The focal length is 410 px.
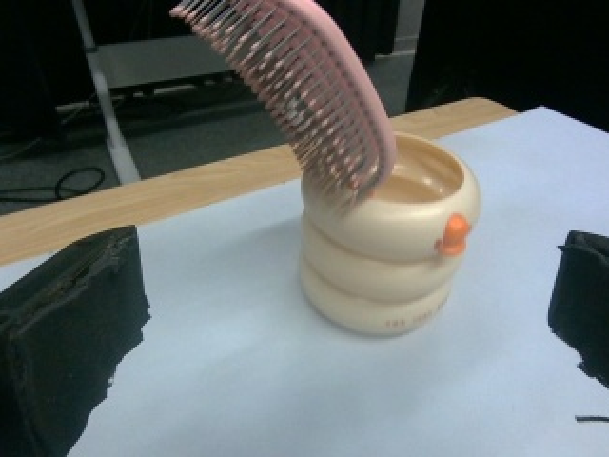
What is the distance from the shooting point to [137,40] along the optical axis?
4.906ft

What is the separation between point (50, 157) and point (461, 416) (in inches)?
69.72

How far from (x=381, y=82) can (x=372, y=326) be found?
2218mm

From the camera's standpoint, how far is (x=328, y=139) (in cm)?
17.7

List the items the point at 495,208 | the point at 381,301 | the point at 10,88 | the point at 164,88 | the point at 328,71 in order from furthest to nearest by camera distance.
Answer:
the point at 164,88, the point at 10,88, the point at 495,208, the point at 381,301, the point at 328,71

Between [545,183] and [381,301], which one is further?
[545,183]

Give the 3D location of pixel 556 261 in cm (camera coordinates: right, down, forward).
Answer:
(19.8, 2.6, 32.0)

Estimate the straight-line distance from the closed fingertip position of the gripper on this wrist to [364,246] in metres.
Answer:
0.100

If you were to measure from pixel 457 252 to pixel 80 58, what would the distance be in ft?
6.106

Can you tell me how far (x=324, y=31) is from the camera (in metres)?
0.144

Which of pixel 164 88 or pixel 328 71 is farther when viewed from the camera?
pixel 164 88

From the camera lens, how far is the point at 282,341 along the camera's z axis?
257 millimetres

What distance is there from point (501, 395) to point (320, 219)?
144 mm

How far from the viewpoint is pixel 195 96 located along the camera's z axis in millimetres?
2052

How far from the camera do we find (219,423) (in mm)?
216

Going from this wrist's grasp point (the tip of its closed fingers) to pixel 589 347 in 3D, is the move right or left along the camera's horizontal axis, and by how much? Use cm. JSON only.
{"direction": "right", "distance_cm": 4.5}

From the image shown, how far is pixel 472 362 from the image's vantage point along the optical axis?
0.817 feet

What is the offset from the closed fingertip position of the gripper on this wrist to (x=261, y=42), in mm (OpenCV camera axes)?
(-27, -77, 40)

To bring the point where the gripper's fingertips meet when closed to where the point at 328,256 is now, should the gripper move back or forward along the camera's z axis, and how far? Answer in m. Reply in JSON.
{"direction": "forward", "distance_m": 0.120}

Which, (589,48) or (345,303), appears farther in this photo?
(589,48)

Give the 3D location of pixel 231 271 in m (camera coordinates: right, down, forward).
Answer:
(-0.053, 0.031, 0.300)

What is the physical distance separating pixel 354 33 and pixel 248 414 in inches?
93.82

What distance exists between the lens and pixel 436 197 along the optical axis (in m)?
0.266

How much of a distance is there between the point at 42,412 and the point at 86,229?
0.333 metres

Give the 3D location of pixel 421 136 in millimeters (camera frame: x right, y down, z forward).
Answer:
(148, -116, 519)

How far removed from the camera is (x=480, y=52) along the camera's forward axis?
1120 mm

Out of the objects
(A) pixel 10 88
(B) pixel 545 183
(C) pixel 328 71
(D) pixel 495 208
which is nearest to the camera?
(C) pixel 328 71
